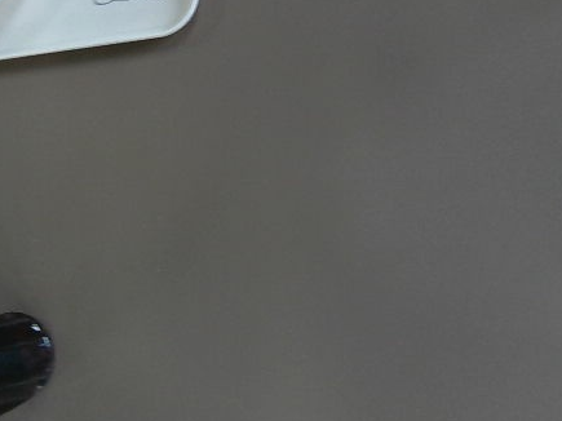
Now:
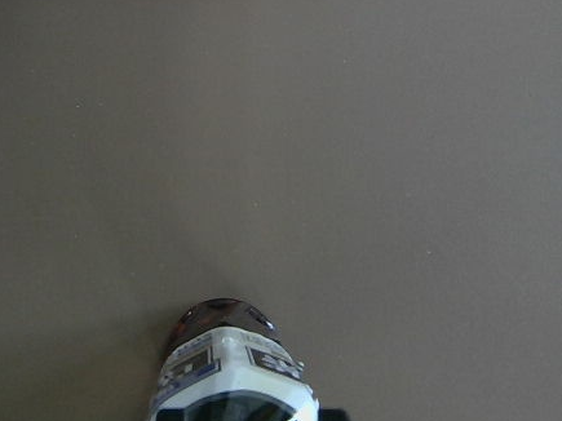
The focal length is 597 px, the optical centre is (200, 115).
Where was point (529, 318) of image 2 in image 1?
[230, 318]
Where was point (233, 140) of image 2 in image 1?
[17, 192]
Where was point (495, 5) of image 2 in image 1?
[206, 63]
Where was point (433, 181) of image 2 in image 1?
[158, 213]
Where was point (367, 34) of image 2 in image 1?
[108, 99]
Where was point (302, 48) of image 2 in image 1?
[62, 115]
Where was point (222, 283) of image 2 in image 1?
[14, 299]
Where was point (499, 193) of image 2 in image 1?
[208, 219]
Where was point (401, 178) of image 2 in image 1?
[135, 213]
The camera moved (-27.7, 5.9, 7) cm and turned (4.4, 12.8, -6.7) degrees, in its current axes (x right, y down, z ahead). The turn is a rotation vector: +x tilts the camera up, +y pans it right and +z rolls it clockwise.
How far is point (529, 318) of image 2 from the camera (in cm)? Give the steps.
Match in image 1: (230, 318)
Lens distortion: small
Without the rotation = (230, 318) rotated by (-4.4, -12.8, 6.7) degrees = (67, 369)
Disparity in x = 67 - 529 = -462 px
Pixels from centre = 67 - 200 = -133 px
Depth = (focal length * move right - pixels from centre * move ahead) / disparity = (597 * (-27.7) - (-133) * 7) / (-462) = (-16536.9 - (-931)) / (-462) = -15605.9 / (-462) = 33.8 cm
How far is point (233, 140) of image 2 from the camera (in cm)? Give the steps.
Match in image 1: (17, 192)
Lens distortion: small
Without the rotation = (17, 192) rotated by (-4.4, -12.8, 6.7) degrees = (-158, 217)
Disparity in x = -158 - 233 = -391 px
Pixels from centre = -158 - 200 = -358 px
Depth = (focal length * move right - pixels from centre * move ahead) / disparity = (597 * (-27.7) - (-358) * 7) / (-391) = (-16536.9 - (-2506)) / (-391) = -14030.9 / (-391) = 35.9 cm
